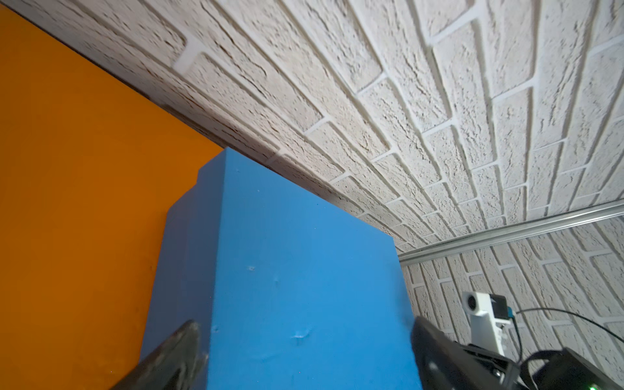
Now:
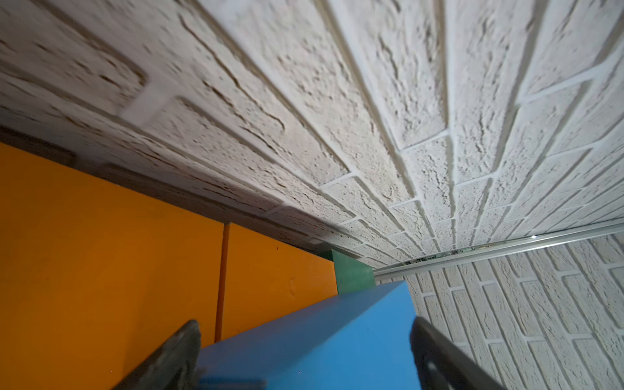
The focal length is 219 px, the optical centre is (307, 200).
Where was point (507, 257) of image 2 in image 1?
[528, 240]
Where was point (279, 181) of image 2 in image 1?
[272, 125]
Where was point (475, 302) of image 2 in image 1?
[494, 286]
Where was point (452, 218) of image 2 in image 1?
[443, 181]
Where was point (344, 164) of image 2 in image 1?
[316, 108]
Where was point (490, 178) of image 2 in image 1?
[453, 126]
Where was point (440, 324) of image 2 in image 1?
[457, 309]
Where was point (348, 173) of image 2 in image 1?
[322, 118]
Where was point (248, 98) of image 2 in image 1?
[240, 52]
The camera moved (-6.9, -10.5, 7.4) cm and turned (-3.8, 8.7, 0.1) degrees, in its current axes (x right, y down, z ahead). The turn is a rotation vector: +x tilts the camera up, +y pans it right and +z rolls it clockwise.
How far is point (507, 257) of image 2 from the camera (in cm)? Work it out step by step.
Match in image 1: (528, 240)
Lens distortion: small
Without the rotation = (528, 240) rotated by (3.8, -8.7, -0.1) degrees = (468, 221)
Shift in x = 468 - 507 = -39 px
Pixels from centre = 468 - 307 = 161 px
Depth = (focal length × move right - pixels from centre × move ahead) / shift = (219 × (-6.9) - 161 × 7.4) / (-39) = (-1511.1 - 1191.4) / (-39) = -2702.5 / (-39) = 69.3 cm
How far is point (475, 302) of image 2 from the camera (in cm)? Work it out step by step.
Match in image 1: (494, 286)
Lens distortion: small, but non-square pixels can throw off triangulation
Depth by eye ≈ 70.6 cm
